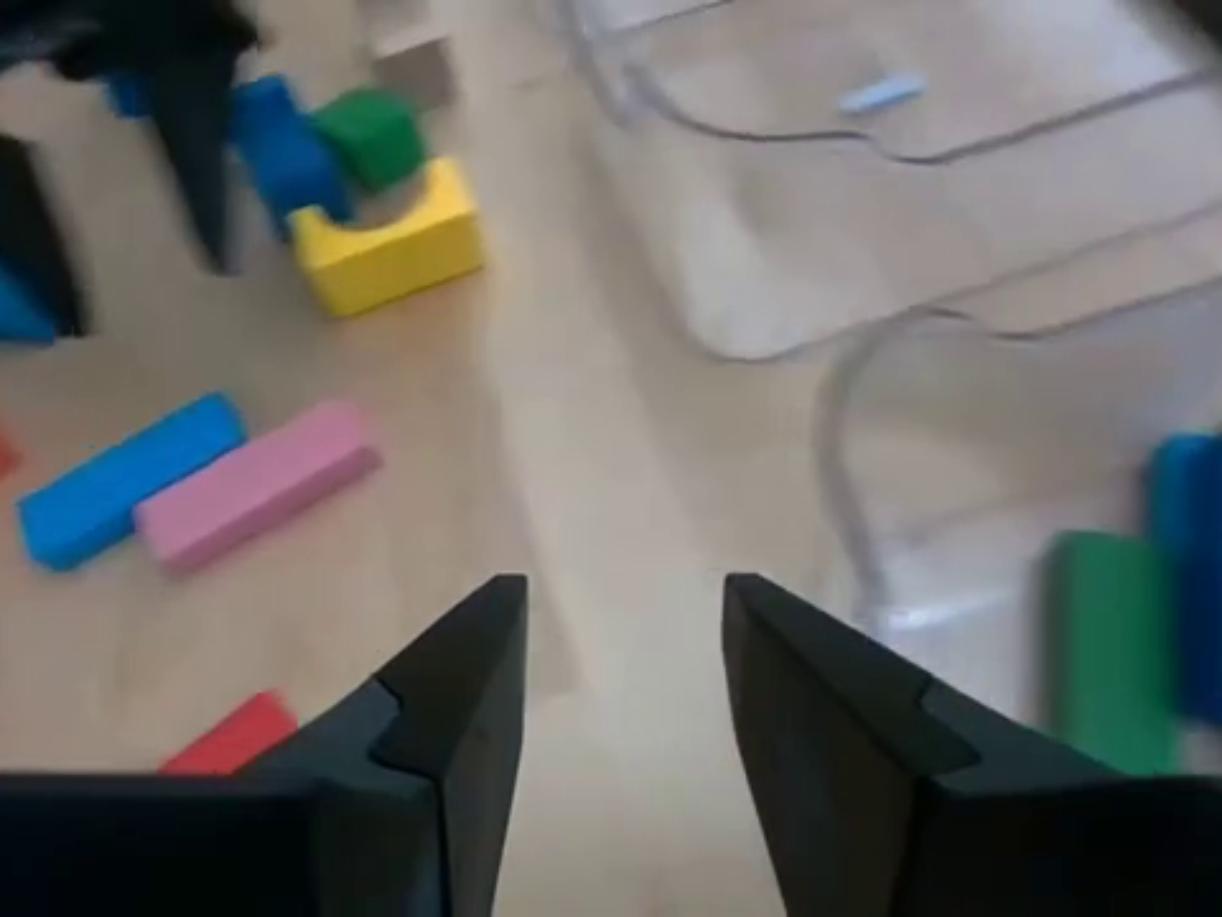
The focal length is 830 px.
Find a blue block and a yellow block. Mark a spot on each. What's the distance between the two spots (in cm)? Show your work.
Blue block: pixel (80, 510), depth ≈ 26.6 cm
Yellow block: pixel (370, 266), depth ≈ 28.8 cm
Difference across the image ≈ 12.2 cm
Depth difference = 28.8 - 26.6 = 2.2 cm
Total distance = √(difference across the image² + depth difference²) = √(12.2² + 2.2²) = 12.4 cm
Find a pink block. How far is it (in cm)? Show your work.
Position in the image: (250, 492)
Opposite edges: (150, 545), (365, 428)
Size in the image = √((365 - 150)² + (545 - 428)²) = 245 px
Actual size ≈ 7.6 cm
Distance from the camera = focal length · actual size / size in the image = 830 · 7.6 / 245 = 25.7 cm
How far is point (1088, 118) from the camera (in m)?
0.303
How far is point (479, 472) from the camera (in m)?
0.269
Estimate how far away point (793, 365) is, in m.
0.273
